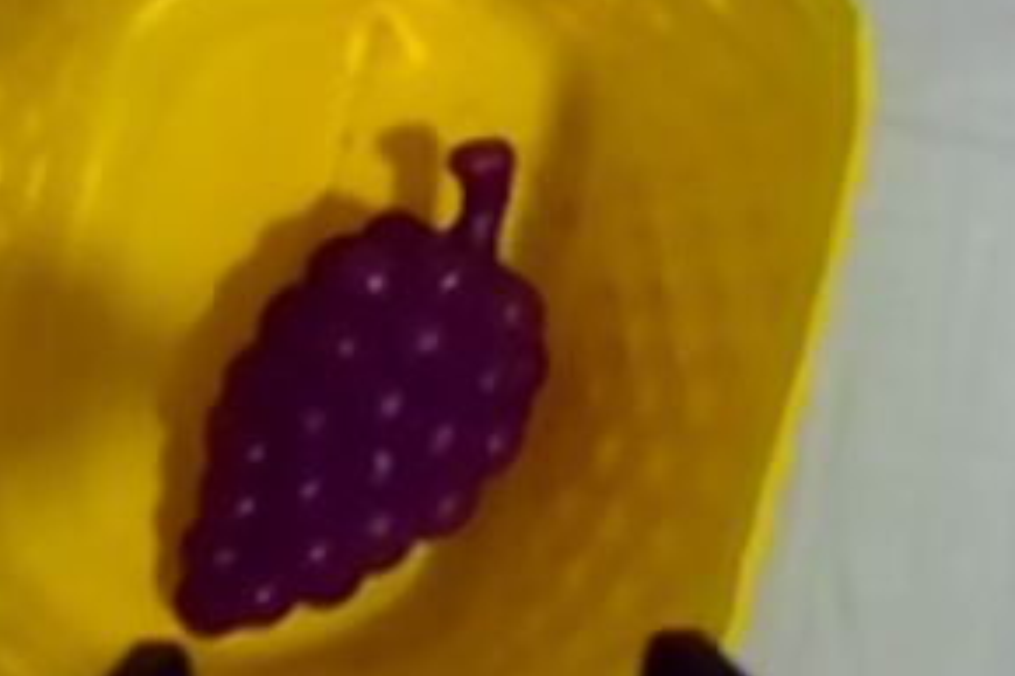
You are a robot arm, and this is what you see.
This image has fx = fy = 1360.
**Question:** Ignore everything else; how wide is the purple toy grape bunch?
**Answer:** 7 cm.

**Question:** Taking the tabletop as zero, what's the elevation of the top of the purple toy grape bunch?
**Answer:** 5 cm.

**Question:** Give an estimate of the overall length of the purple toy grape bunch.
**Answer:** 12 cm.

